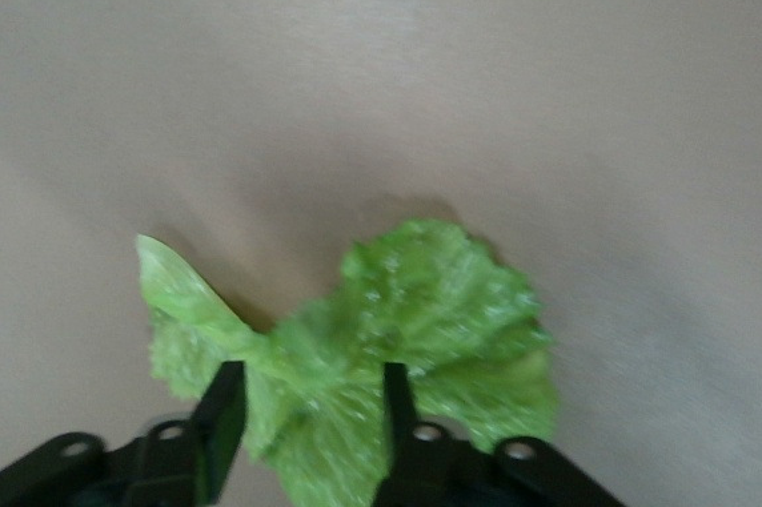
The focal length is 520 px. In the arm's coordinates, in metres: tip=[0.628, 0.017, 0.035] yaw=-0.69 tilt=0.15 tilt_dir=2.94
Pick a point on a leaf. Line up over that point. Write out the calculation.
Leaf: at (361, 357)
Spot straight below the gripper: (326, 368)
Gap right in the image ~ 0.013 m
Gap up in the image ~ 0.003 m
Image right, in the arm's axes = (cos(yaw), sin(yaw)) = (cos(-0.69), sin(-0.69)) = (0.771, -0.637)
Image up, in the arm's axes = (-sin(yaw), cos(yaw)) = (0.637, 0.771)
Move = gap right * image right + gap up * image up = 0.013 * (0.771, -0.637) + 0.003 * (0.637, 0.771) = (0.012, -0.006) m
Goal = tip + move = (0.628, 0.017) + (0.012, -0.006) = (0.640, 0.011) m
Length of the move = sqrt(0.012**2 + (-0.006)**2) = 0.013 m
Lined up already (within 0.02 m)? 0.013 < 0.02, so yes
